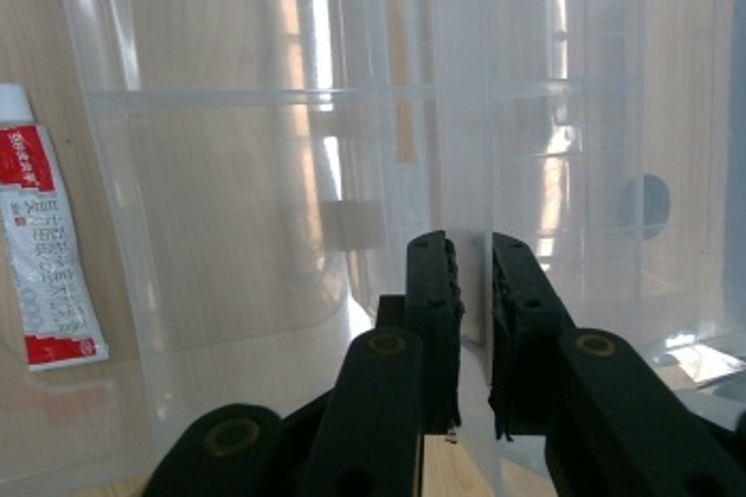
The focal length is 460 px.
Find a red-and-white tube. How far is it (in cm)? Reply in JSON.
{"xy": [41, 242], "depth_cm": 19.0}
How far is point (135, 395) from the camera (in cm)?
22.3
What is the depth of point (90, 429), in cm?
21.9
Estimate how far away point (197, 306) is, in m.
0.218
